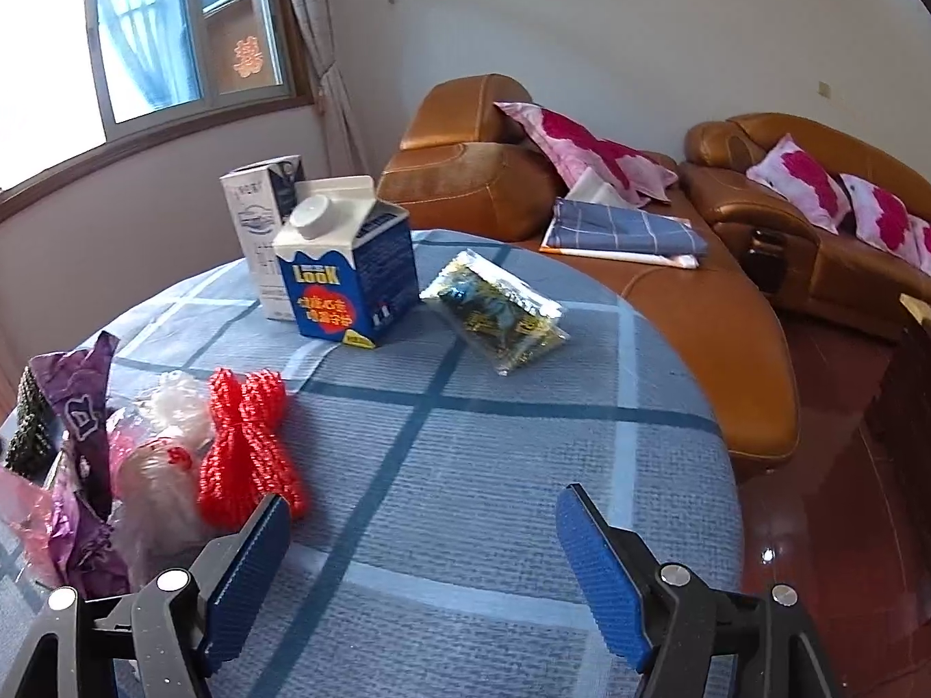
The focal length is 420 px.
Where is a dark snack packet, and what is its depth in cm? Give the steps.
Pixel: (497, 313)
Opposite edges: (468, 342), (525, 282)
Apparent span = sqrt((525 - 468)^2 + (342 - 282)^2) = 83 px
Real span ≈ 5.4 cm
Distance = focal length * real span / apparent span = 420 * 5.4 / 83 = 27.3 cm
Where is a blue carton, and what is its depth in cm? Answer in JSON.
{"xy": [350, 272], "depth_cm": 25.4}
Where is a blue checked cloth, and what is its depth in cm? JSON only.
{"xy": [493, 675], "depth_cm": 11.1}
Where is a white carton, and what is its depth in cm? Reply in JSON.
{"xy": [261, 237], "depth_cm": 29.4}
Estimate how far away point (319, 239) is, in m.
0.251
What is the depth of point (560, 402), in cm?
20.8
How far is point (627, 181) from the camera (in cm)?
119.2
